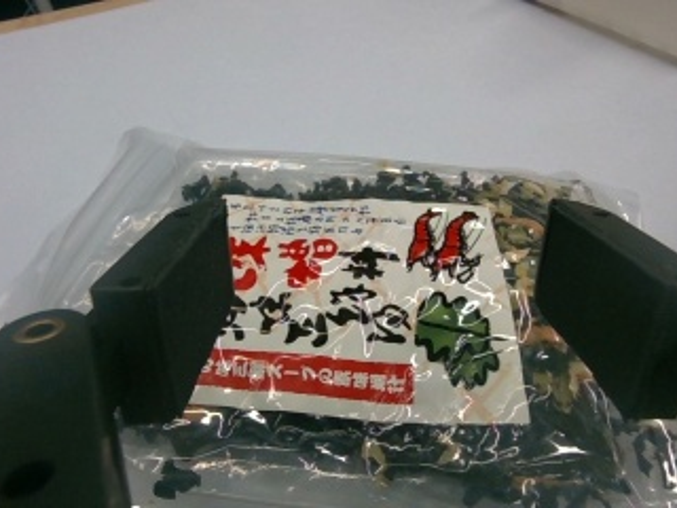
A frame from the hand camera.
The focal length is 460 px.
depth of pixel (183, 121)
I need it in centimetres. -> 27.9
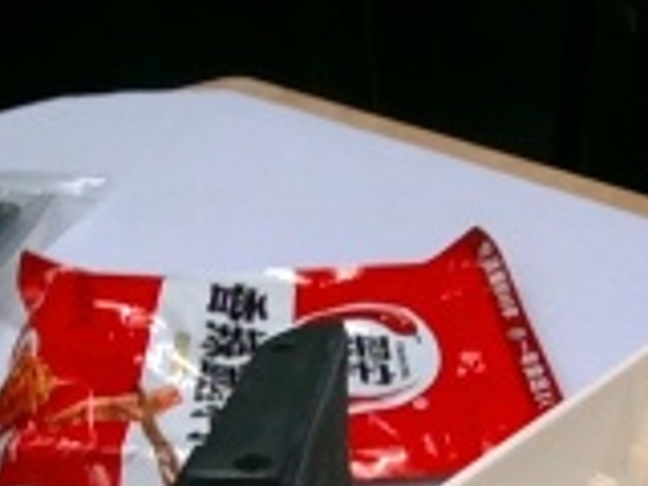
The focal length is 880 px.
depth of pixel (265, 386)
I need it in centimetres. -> 8.5
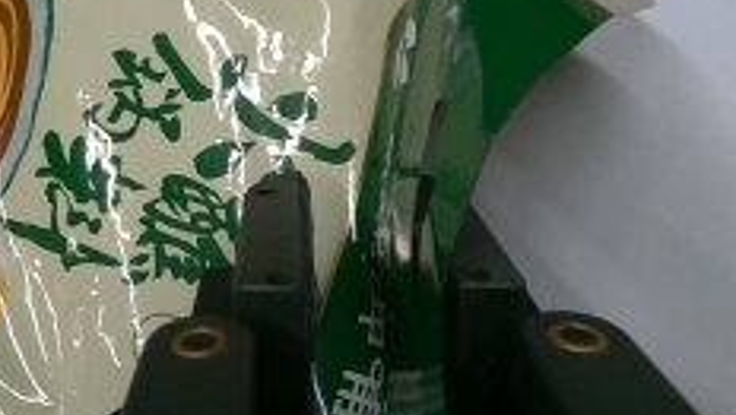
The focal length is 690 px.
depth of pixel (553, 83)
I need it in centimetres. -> 11.9
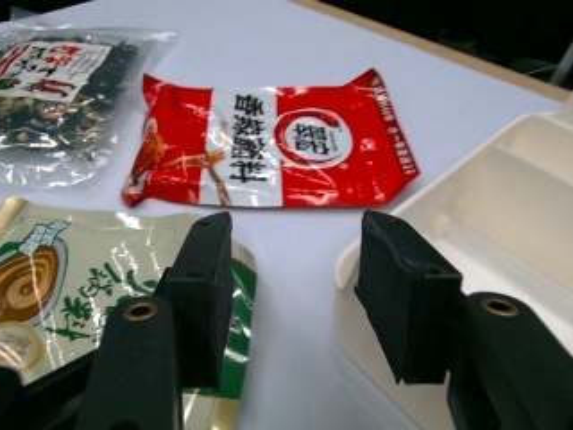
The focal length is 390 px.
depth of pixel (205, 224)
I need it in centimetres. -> 9.5
